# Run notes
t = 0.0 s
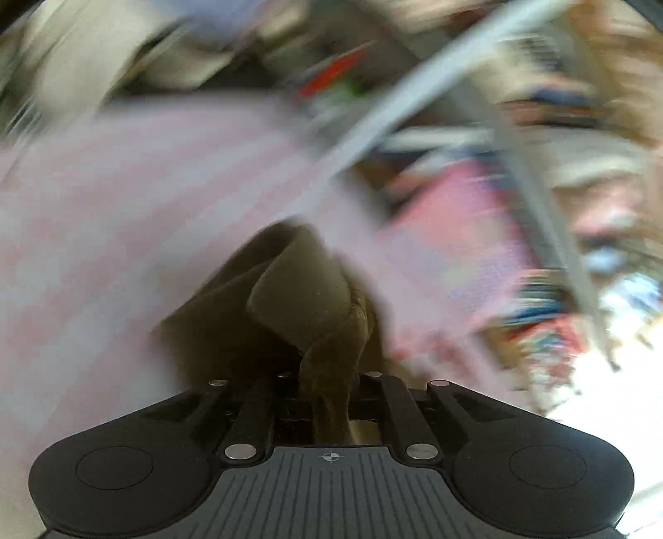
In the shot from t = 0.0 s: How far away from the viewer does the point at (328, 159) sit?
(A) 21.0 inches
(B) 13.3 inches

(A)

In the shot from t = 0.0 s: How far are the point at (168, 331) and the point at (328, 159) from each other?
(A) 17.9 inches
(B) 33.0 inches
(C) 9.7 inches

(A)

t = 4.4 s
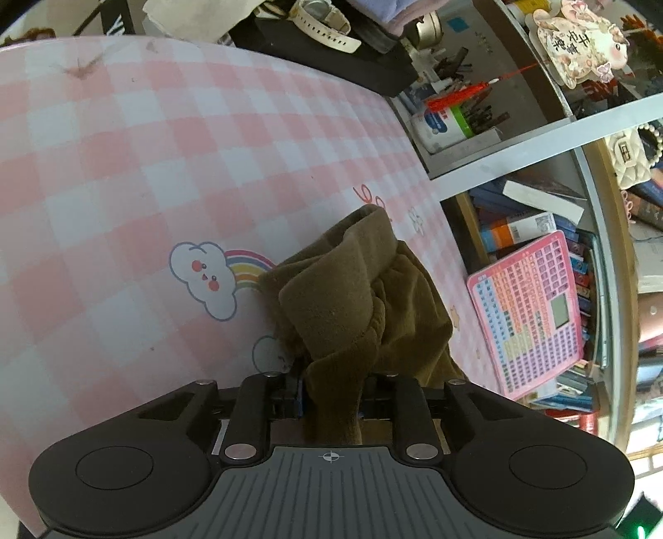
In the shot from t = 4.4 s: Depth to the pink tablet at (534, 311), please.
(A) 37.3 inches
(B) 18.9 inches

(B)

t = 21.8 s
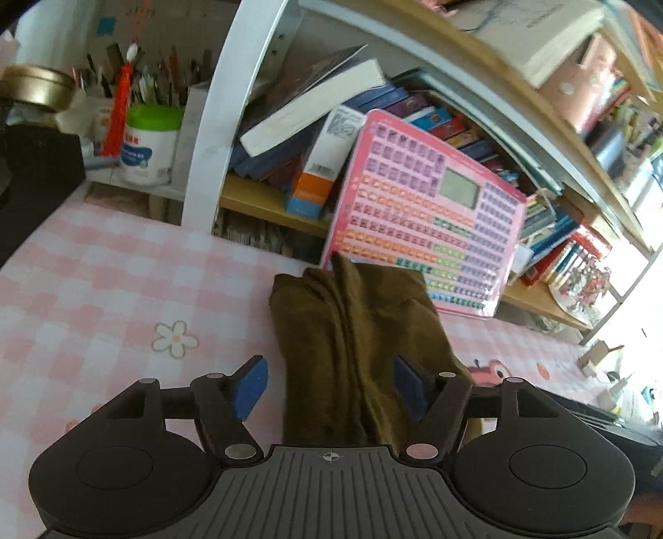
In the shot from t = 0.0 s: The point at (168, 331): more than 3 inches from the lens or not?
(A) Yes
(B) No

(A)

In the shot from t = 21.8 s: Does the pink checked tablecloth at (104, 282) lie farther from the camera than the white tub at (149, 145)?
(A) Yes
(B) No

(B)

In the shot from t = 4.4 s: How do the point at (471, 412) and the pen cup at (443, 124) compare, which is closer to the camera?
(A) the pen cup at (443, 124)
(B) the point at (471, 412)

(B)

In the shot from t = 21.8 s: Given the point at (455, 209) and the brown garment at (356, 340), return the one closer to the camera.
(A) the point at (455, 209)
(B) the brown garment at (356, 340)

(B)

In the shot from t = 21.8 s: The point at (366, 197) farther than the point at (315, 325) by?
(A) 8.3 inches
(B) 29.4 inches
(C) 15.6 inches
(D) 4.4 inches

(D)

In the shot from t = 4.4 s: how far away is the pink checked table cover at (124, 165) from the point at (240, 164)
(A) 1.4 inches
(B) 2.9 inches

(B)

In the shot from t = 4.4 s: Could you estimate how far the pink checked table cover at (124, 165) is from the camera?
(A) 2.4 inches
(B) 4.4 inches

(B)

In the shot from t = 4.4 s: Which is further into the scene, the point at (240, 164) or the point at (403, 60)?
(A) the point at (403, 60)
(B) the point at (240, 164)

(A)

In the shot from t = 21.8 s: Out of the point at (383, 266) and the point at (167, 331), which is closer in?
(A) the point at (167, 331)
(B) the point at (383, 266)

(A)

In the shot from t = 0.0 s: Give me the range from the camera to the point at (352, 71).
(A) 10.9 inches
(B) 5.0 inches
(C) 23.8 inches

(C)

